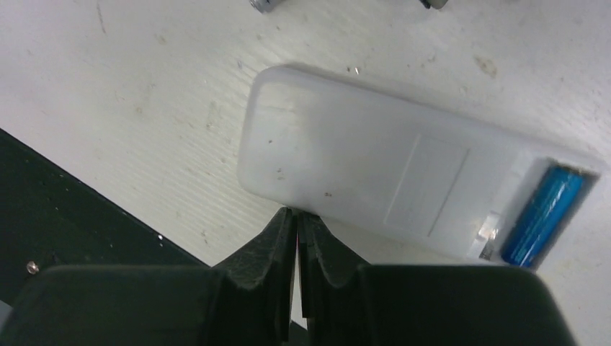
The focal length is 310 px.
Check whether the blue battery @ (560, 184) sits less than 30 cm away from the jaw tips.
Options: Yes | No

Yes

